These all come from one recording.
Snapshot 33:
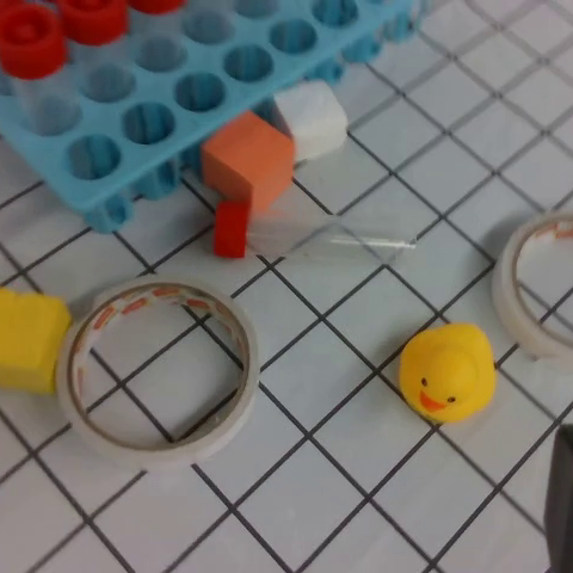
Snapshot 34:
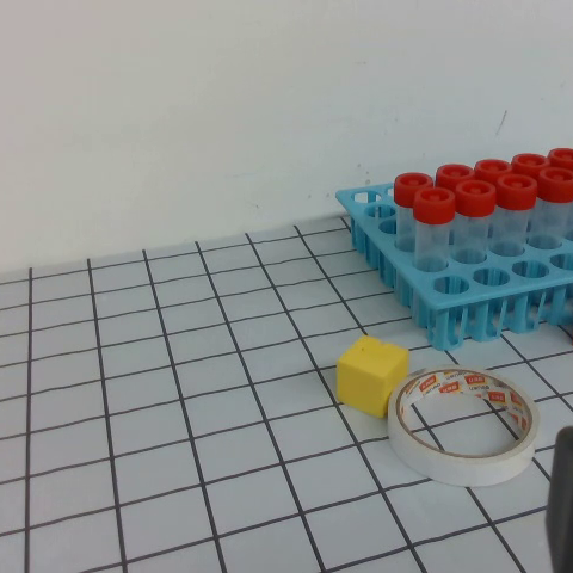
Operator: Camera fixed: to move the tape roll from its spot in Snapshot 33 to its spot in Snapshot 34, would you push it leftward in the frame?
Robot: No
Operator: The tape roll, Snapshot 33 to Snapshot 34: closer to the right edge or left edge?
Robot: Right edge
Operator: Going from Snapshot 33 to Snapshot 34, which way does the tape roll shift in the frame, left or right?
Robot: Right
